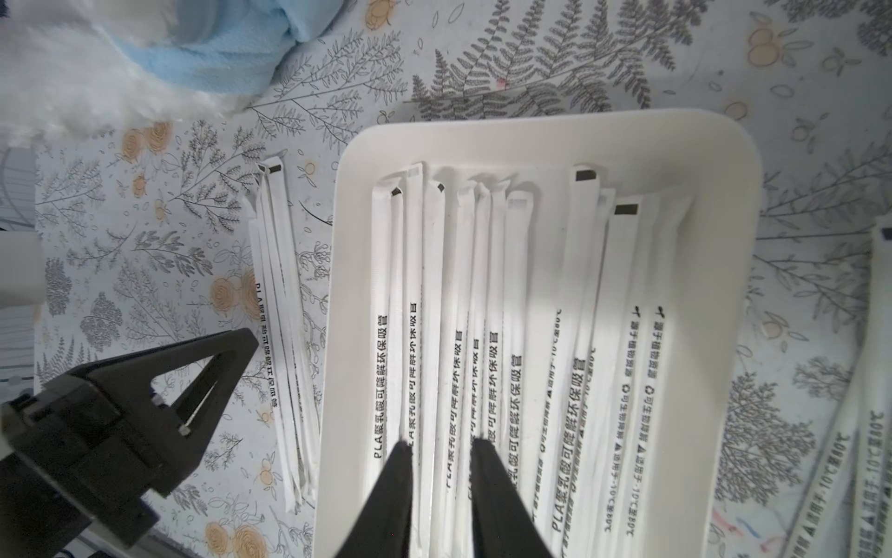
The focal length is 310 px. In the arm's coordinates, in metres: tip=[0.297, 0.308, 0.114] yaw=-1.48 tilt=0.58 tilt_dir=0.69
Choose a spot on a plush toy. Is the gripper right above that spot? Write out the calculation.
Plush toy: at (103, 64)
Where the gripper would land: (497, 376)
Offset right in the picture ~ -0.206 m
Offset up in the picture ~ 0.161 m
Picture right, in the arm's axes = (cos(yaw), sin(yaw)) = (cos(-1.48), sin(-1.48)) = (0.091, -0.996)
Picture up, in the arm's axes = (-sin(yaw), cos(yaw)) = (0.996, 0.091)
Move = offset right * picture right + offset up * picture up = -0.206 * (0.091, -0.996) + 0.161 * (0.996, 0.091) = (0.142, 0.220) m
Target = tip + move = (0.297, 0.308) + (0.142, 0.220) = (0.439, 0.528) m
Distance to move = sqrt(0.142**2 + 0.220**2) = 0.262 m
Lined up (within 0.02 m)? 0.262 >= 0.02, so no
